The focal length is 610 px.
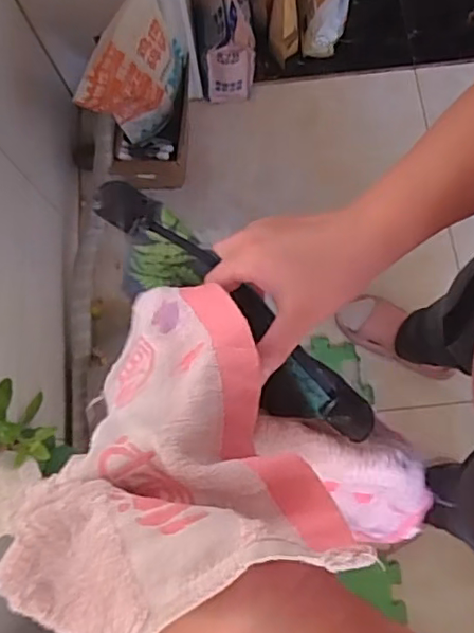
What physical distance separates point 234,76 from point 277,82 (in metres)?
0.140

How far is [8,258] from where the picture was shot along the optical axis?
123.7 cm

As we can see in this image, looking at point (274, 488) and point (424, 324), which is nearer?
point (274, 488)

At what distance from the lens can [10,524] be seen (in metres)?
0.299

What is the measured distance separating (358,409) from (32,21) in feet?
3.463

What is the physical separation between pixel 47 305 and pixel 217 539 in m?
1.106

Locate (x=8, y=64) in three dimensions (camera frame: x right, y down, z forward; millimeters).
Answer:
(-449, -499, 1158)

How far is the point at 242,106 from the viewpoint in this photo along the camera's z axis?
141.2cm

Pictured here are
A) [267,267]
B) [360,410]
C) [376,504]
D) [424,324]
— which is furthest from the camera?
[424,324]

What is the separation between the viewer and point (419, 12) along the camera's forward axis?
57.37 inches

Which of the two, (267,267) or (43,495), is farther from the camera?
(267,267)

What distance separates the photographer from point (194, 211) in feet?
4.710

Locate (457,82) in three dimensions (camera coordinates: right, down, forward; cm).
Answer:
(52.8, -56.4, 139.6)

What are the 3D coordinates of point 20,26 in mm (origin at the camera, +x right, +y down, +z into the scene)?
(-414, -556, 1117)

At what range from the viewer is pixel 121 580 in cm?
25.4

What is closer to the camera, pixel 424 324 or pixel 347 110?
pixel 424 324

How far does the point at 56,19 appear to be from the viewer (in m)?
1.151

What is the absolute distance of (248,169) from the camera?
1446 mm

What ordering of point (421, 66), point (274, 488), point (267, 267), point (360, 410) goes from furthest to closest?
1. point (421, 66)
2. point (360, 410)
3. point (267, 267)
4. point (274, 488)

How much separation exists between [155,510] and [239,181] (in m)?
1.256

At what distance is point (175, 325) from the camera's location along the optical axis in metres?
0.387

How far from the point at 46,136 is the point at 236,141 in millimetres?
437
